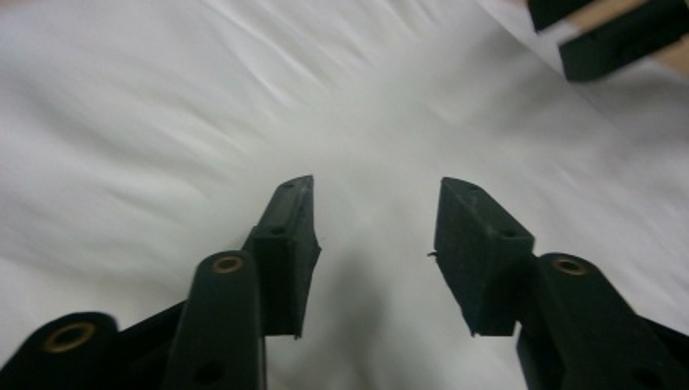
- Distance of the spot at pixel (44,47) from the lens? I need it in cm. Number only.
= 25.2
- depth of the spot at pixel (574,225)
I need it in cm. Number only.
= 19.2
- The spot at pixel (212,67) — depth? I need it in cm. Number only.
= 25.0
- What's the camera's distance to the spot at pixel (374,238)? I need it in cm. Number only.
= 18.3
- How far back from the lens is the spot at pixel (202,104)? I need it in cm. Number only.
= 23.0
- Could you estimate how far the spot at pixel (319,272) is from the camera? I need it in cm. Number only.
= 17.2
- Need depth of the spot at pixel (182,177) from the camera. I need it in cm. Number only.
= 19.8
